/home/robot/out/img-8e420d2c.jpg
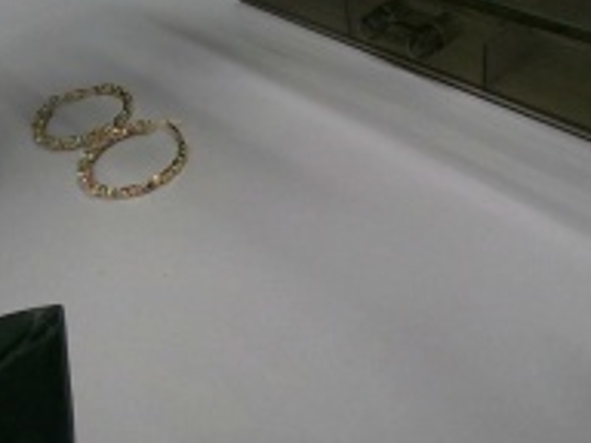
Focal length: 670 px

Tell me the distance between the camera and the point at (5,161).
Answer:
28.5 centimeters
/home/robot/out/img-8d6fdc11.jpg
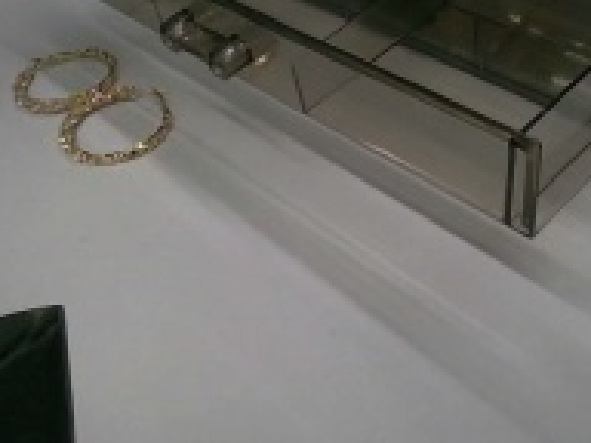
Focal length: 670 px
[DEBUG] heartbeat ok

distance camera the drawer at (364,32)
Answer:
28.5 centimeters
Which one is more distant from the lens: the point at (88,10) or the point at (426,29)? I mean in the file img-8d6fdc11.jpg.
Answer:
the point at (88,10)
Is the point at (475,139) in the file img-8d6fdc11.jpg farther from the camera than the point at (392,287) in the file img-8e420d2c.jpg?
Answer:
nope
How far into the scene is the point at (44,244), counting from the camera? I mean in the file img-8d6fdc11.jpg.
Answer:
22.3 centimeters
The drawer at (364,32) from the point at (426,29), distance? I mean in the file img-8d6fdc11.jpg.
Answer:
3.1 centimeters
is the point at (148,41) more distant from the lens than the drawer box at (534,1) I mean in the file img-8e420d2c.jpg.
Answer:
yep
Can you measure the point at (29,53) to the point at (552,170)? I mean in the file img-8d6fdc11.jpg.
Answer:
24.8 centimeters
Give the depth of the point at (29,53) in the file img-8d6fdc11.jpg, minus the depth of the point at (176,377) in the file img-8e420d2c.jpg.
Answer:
12.5 centimeters
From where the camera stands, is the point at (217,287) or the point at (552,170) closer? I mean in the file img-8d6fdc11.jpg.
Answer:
the point at (552,170)
